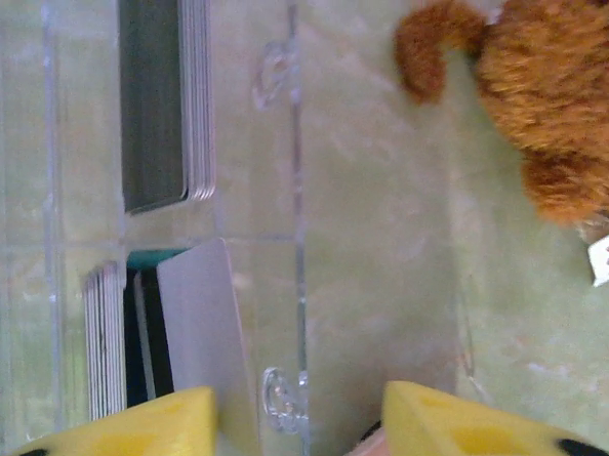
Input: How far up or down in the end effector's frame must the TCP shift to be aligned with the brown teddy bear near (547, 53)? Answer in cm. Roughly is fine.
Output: It's 8 cm up in the gripper's frame.
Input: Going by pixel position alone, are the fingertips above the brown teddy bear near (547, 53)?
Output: No.
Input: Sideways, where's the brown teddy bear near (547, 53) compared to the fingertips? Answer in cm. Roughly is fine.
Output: Roughly 11 cm right.
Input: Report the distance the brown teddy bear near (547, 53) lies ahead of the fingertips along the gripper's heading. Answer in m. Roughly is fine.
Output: Around 0.12 m forward.
